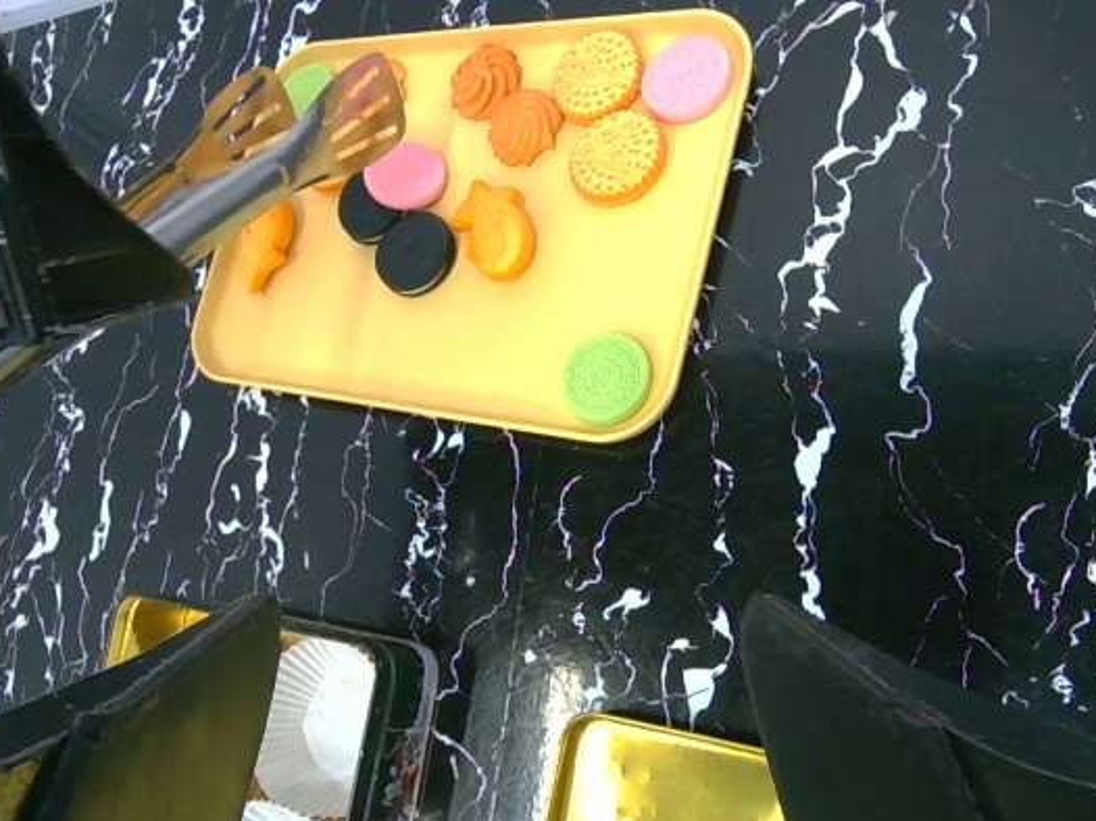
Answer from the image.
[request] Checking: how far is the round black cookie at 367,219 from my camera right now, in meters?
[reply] Looks like 0.46 m.
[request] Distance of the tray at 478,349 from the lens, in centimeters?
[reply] Looks like 43 cm.
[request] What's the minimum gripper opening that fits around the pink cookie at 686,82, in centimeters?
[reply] Looks like 4 cm.
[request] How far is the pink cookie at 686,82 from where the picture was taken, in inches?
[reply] I'd say 16 in.
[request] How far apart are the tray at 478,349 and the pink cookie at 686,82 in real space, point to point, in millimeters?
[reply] Straight line: 165 mm.
